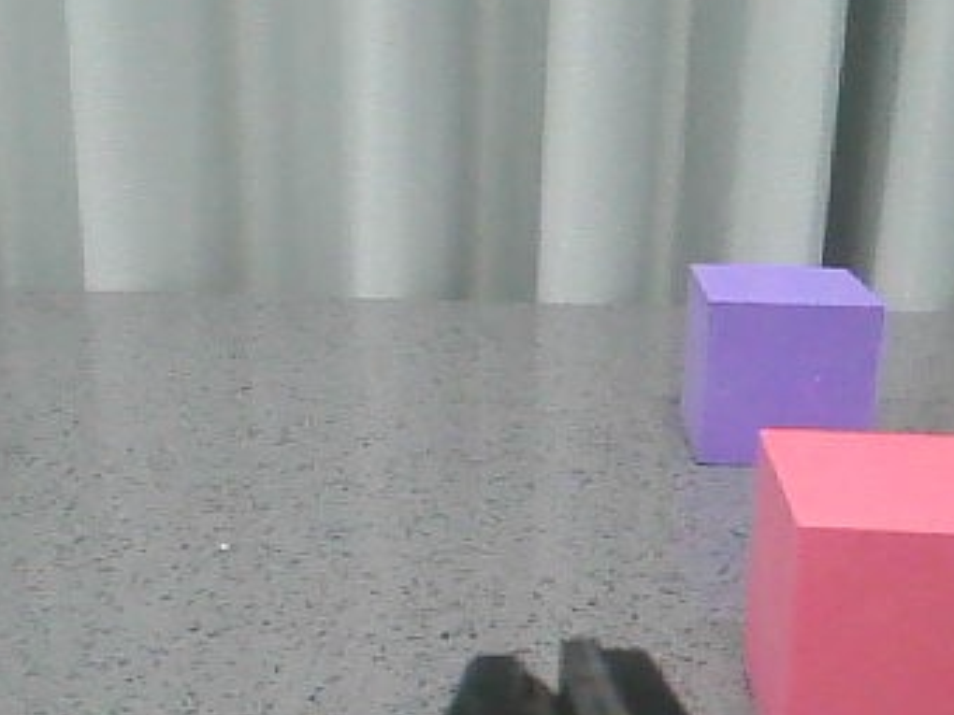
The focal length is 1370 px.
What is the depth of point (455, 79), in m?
0.692
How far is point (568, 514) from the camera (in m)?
0.440
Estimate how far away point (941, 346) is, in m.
0.650
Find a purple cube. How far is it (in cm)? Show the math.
Position in the image: (784, 337)
Opposite edges: (684, 361), (878, 371)
Span in pixels = sqrt((878 - 684)^2 + (371 - 361)^2) = 194 px
Physical span ≈ 6.8 cm
Distance from the camera = focal length * physical span / span in pixels = 1370 * 6.8 / 194 = 48.0 cm
